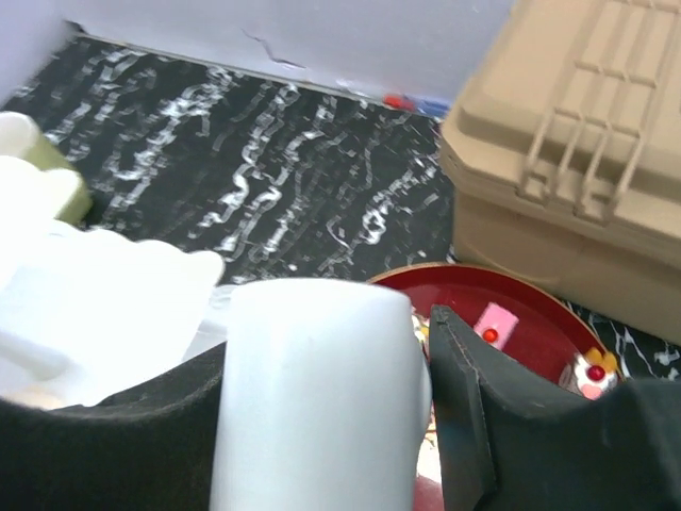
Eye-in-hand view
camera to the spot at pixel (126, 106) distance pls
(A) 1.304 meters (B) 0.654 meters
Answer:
(B) 0.654 meters
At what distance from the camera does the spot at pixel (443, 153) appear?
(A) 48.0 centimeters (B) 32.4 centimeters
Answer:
(B) 32.4 centimeters
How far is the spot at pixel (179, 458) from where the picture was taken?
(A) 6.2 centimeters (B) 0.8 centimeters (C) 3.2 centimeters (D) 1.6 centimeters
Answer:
(A) 6.2 centimeters
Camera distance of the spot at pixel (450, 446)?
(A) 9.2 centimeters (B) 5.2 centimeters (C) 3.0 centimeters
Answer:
(A) 9.2 centimeters
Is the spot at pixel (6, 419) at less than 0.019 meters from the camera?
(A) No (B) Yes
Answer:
(A) No
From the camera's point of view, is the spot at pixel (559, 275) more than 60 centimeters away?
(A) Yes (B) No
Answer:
(B) No
